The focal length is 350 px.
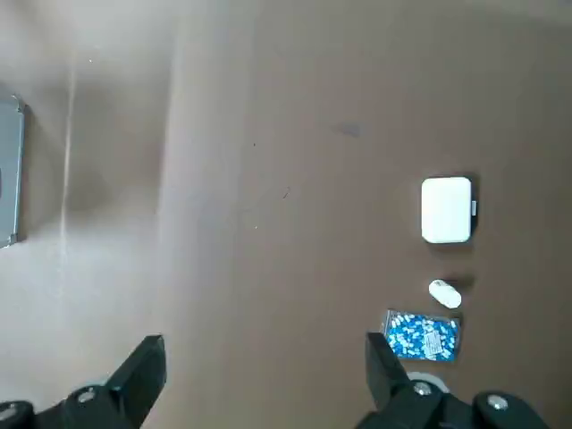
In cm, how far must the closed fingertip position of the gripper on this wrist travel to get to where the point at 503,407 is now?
9.4

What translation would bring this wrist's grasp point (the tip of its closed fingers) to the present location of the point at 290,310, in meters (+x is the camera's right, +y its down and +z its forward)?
(0.015, 0.115, 0.465)

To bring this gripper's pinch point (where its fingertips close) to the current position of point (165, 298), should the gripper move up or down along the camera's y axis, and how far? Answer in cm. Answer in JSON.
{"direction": "down", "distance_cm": 9.2}

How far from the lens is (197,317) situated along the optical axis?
0.620 meters

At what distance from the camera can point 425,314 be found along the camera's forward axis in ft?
2.050

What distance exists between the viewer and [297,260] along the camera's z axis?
60.9 cm

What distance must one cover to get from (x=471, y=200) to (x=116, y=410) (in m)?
0.626

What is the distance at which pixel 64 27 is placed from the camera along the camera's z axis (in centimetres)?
55.5

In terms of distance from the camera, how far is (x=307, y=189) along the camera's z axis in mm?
594

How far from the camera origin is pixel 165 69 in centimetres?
56.5

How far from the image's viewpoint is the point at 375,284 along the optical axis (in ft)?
2.024

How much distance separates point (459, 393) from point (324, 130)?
0.549m

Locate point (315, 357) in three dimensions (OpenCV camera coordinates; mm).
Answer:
(53, 260, 632)

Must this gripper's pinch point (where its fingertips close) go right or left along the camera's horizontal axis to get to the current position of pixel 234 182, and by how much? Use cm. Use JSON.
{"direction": "left", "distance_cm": 8.1}

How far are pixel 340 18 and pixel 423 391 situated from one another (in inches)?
23.50

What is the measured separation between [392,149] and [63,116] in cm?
55.5

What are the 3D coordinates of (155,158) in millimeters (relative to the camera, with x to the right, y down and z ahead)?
(-222, -97, 584)

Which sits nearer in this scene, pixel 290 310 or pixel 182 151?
pixel 182 151

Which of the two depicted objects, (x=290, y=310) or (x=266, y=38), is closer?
(x=266, y=38)

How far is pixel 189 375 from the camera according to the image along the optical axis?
63.4cm

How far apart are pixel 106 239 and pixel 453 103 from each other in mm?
639

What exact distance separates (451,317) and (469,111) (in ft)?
1.198

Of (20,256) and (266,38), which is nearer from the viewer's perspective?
(266,38)

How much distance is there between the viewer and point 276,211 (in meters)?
0.598

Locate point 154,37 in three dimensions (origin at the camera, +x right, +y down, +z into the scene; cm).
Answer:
(-21.6, -29.1, 55.9)
